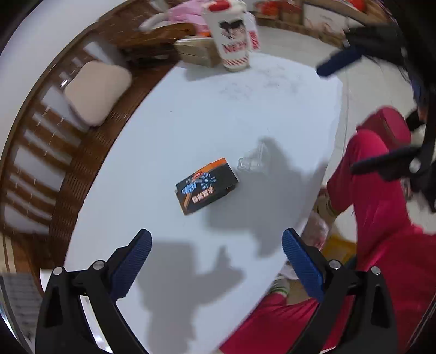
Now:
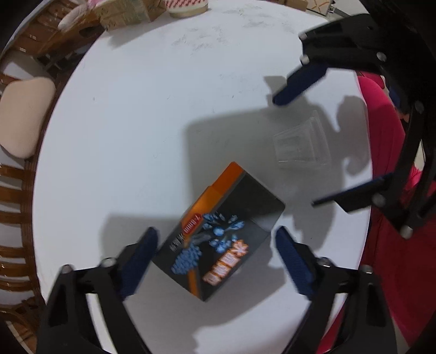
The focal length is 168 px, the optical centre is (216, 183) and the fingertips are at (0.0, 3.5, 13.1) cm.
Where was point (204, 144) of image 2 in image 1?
[216, 151]
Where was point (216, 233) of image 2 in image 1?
[204, 180]
